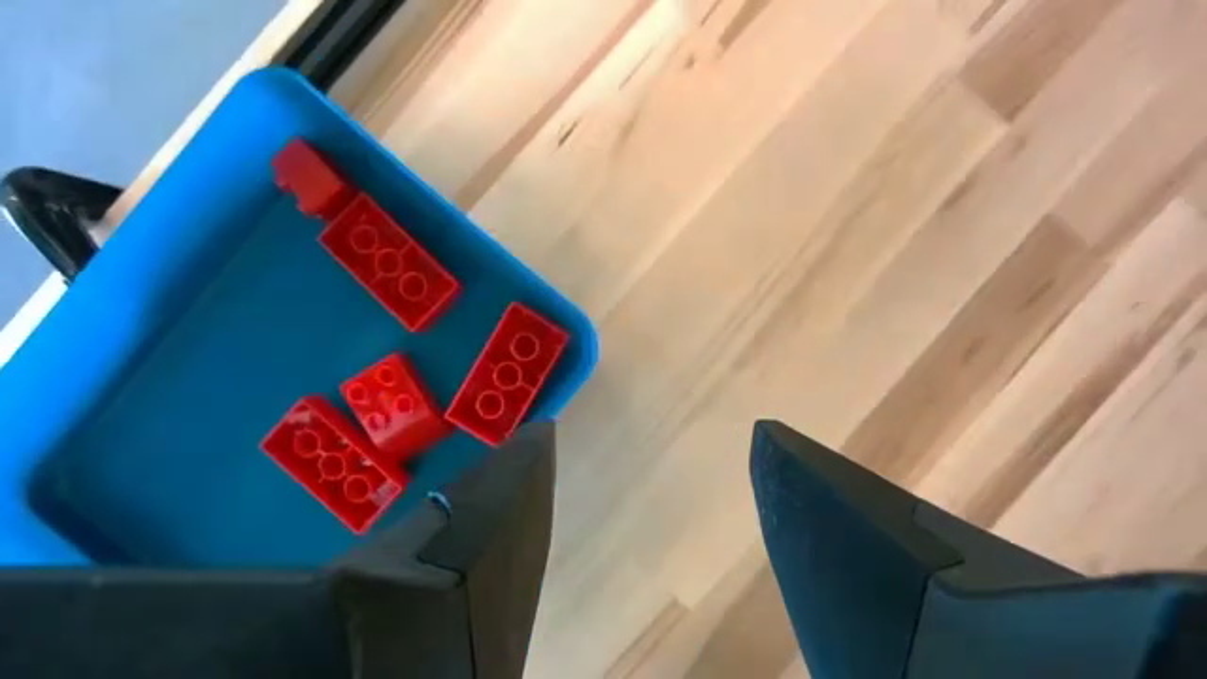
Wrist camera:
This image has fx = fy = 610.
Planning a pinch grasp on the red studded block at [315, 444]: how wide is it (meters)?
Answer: 0.036
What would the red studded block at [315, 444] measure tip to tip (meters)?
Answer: 0.065
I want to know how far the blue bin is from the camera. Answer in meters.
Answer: 0.311
